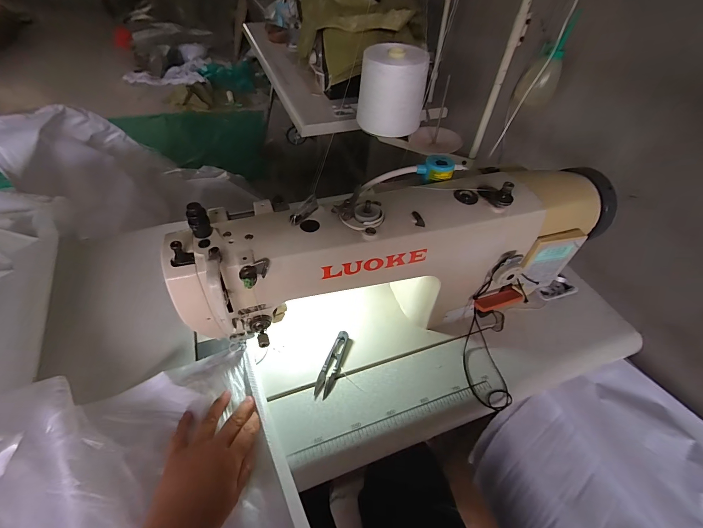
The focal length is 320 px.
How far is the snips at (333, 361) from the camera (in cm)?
47.2
